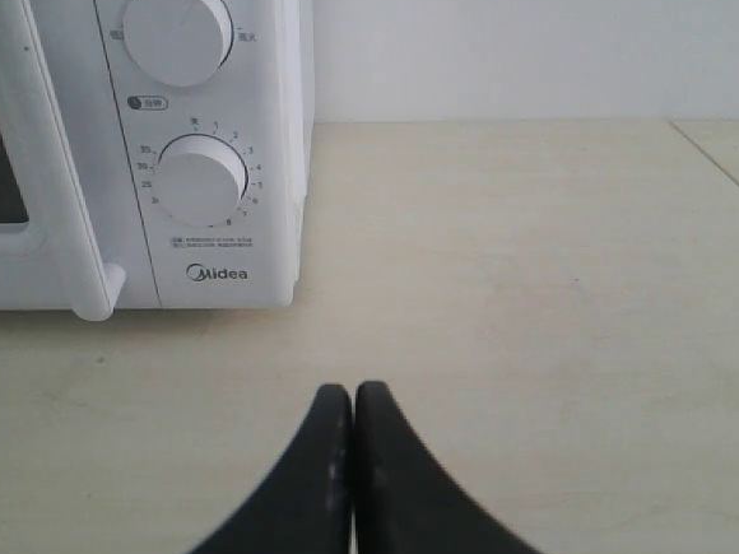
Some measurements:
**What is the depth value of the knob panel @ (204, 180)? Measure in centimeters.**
~31.3 cm.

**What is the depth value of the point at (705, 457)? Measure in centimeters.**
~32.9 cm.

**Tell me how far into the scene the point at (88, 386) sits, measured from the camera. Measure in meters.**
~0.359 m.

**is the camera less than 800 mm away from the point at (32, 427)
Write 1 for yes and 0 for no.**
1

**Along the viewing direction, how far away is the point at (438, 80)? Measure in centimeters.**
~65.3 cm.

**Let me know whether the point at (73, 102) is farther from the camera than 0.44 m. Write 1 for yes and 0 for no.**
0

